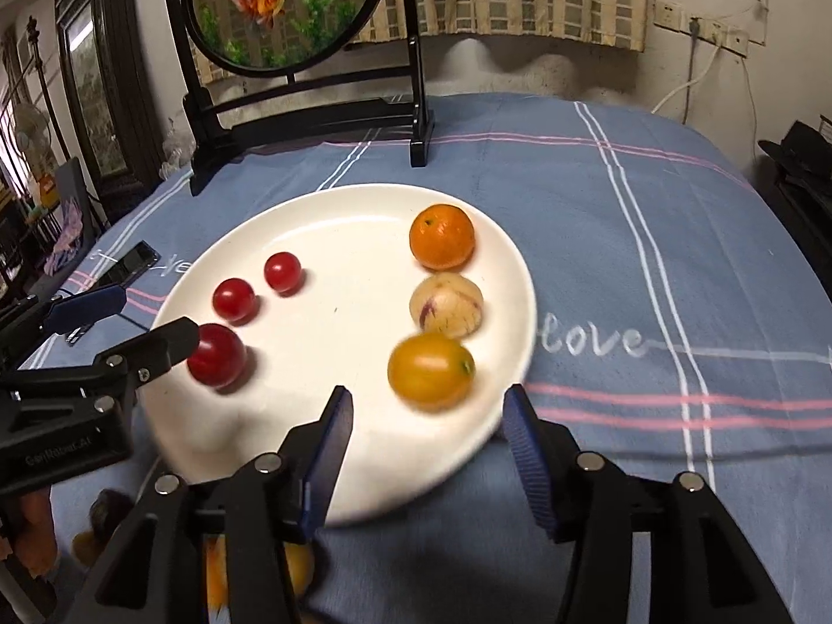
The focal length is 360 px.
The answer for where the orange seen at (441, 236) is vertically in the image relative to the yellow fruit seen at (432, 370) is up.
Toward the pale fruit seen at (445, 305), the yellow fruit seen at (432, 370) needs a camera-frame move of 0.7 centimeters to the right, 2.9 centimeters up and 3.1 centimeters forward.
